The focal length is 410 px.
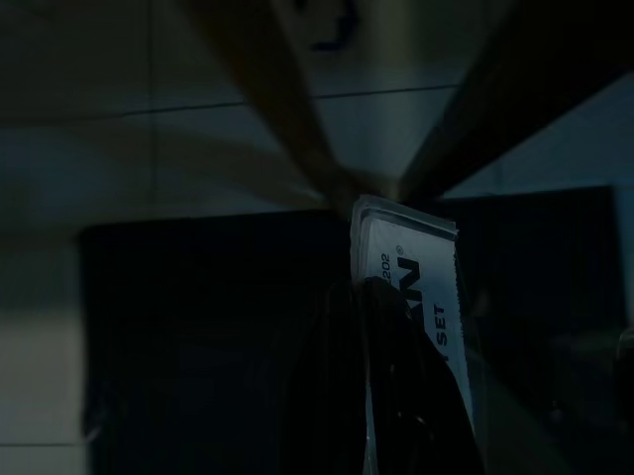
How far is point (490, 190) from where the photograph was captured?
665 mm

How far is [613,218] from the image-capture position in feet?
2.18

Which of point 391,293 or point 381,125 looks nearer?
point 391,293

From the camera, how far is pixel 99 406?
63.2 centimetres

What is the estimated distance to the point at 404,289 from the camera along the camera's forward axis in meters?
0.13

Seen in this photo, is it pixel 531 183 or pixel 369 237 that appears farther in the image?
pixel 531 183

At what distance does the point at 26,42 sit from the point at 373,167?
2.489ft

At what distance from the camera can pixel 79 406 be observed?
24.98 inches

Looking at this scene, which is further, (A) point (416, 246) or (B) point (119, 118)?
(B) point (119, 118)

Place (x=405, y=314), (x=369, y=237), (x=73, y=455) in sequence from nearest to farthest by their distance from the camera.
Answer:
(x=405, y=314) < (x=369, y=237) < (x=73, y=455)

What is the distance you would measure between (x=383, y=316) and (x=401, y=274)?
0.147 feet

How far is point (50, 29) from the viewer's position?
812mm

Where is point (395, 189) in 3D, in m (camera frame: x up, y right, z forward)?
(0.078, 0.122, 0.658)

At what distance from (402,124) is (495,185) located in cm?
18.5

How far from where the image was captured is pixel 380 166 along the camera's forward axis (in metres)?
0.67

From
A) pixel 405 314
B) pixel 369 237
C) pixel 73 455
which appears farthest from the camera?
pixel 73 455

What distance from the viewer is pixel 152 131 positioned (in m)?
0.75

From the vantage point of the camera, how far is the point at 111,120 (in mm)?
774

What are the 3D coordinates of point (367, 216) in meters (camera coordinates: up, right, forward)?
(0.007, 0.015, 0.130)

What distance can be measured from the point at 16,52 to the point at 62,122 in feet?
0.60

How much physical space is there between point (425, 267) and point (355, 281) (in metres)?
0.03

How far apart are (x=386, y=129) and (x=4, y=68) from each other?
0.78m

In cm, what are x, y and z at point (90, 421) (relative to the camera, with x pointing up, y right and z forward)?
(-29.0, -36.2, 63.0)
